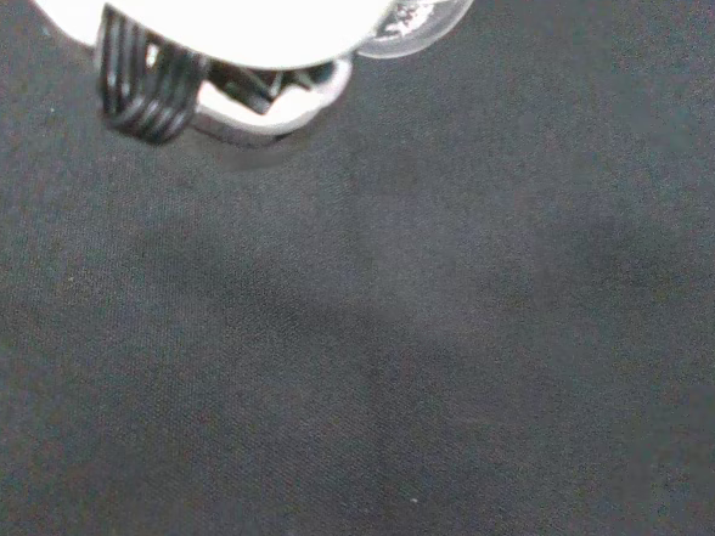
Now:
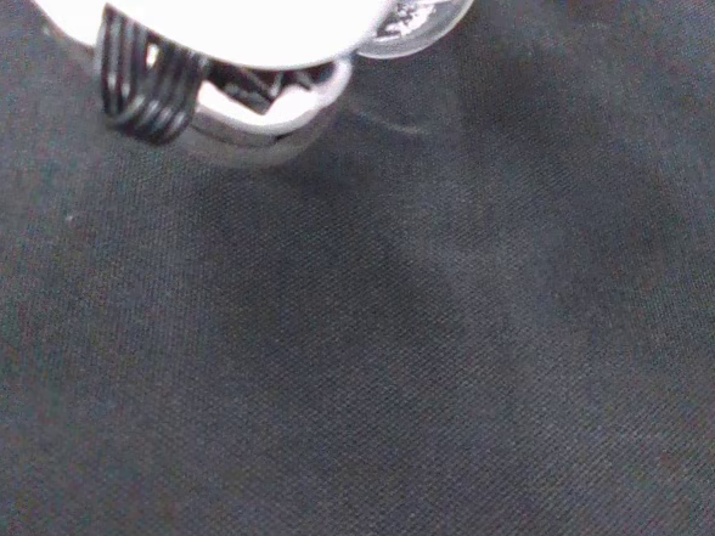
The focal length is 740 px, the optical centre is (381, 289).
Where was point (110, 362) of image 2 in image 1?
[100, 376]
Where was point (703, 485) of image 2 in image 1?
[503, 451]
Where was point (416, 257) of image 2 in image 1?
[316, 296]
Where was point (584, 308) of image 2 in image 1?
[433, 331]
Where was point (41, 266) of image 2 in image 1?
[50, 309]
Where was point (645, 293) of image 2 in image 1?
[477, 319]
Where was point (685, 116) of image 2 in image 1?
[520, 184]
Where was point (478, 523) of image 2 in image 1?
[350, 479]
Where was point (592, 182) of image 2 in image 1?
[447, 238]
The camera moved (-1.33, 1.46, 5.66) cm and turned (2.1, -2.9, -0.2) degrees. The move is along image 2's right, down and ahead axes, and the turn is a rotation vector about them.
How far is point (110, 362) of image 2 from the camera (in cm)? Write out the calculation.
In image 1: (100, 376)
Lens distortion: small
Without the rotation = (100, 376) rotated by (-2.1, 2.9, 0.2) degrees = (140, 401)
Shift in y = 401 - 362 = 39 px
Pixels from centre = 401 - 289 = 112 px
Depth = (focal length * move down - pixels from centre * move ahead) / shift = (740 * 1.46 - 112 * 5.66) / 39 = (1080.4 - 633.92) / 39 = 446.48 / 39 = 11.4 cm
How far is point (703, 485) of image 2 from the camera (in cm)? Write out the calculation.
In image 1: (503, 451)
Lens distortion: small
Without the rotation = (503, 451) rotated by (-2.1, 2.9, 0.2) degrees = (542, 482)
Shift in x = 542 - 703 = -161 px
Pixels from centre = 542 - 381 = 161 px
Depth = (focal length * move right - pixels from centre * move ahead) / shift = (740 * (-1.33) - 161 * 5.66) / (-161) = (-984.2 - 911.26) / (-161) = -1895.46 / (-161) = 11.8 cm
